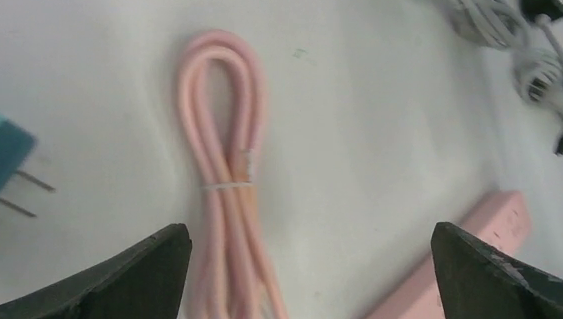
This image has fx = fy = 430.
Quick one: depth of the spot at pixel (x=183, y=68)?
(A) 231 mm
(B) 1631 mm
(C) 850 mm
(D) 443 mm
A
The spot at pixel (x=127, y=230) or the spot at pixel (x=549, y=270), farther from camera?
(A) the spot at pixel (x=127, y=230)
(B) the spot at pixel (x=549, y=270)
B
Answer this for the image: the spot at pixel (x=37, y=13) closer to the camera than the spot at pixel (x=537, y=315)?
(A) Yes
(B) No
B
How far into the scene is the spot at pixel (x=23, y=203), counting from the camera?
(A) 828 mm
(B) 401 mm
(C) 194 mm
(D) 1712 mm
C
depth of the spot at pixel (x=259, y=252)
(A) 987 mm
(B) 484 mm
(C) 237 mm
C
